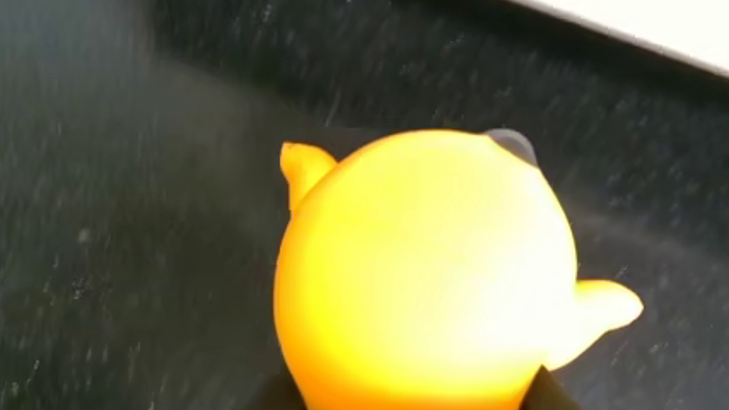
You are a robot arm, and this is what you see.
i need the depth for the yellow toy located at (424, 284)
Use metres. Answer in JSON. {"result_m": 0.069}
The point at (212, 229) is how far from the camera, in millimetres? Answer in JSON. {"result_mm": 253}
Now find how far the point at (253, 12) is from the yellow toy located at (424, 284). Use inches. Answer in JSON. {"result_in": 10.0}
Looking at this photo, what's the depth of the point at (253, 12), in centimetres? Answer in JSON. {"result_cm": 28.9}
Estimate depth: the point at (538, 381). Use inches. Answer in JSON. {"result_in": 3.0}
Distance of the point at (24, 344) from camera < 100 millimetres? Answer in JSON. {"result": false}
